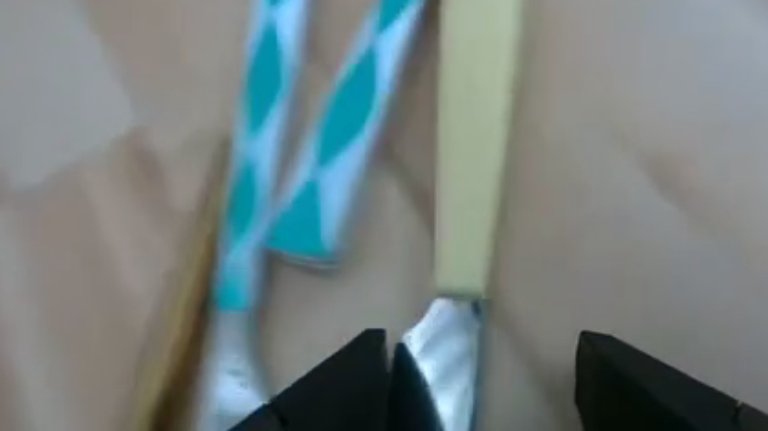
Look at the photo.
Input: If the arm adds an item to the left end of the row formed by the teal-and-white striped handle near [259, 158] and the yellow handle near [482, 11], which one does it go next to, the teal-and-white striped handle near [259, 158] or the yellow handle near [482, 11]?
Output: the teal-and-white striped handle
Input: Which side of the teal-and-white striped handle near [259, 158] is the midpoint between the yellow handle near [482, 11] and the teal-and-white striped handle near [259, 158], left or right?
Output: right
